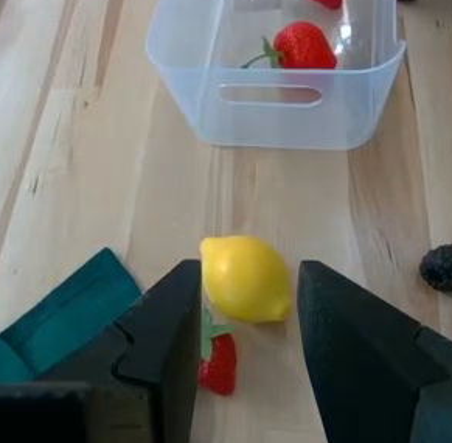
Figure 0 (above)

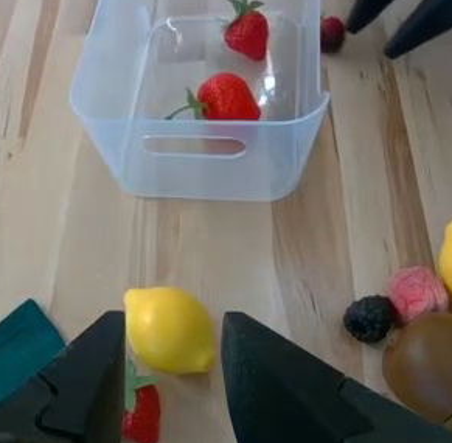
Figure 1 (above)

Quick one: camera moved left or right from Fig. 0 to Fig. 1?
right
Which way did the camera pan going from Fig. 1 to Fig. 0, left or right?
left
